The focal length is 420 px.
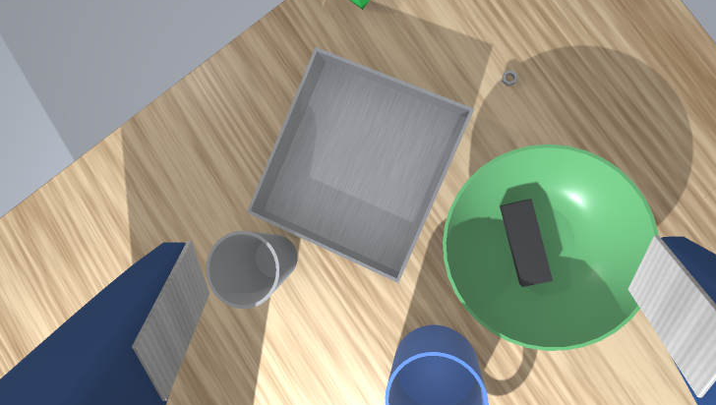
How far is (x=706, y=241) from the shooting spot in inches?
15.15

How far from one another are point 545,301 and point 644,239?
0.101 m

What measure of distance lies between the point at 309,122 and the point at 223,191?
0.122 metres

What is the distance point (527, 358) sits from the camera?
414 millimetres

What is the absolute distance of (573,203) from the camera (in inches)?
15.65

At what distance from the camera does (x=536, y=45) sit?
41.0 cm

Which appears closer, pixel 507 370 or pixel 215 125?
pixel 507 370

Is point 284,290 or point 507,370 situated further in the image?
point 284,290

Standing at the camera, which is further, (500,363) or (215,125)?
(215,125)

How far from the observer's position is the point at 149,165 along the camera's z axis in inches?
19.09

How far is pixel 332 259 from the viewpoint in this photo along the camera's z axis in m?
0.448

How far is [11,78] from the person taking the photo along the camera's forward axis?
128.7 centimetres

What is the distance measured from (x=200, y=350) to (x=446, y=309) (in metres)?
0.271

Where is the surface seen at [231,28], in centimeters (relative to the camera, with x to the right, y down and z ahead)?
(-34.7, -47.9, 116.2)

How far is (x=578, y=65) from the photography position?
40.3 centimetres

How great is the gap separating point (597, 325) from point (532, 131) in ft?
0.610

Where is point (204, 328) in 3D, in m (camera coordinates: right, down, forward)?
(-0.169, 0.138, 0.474)

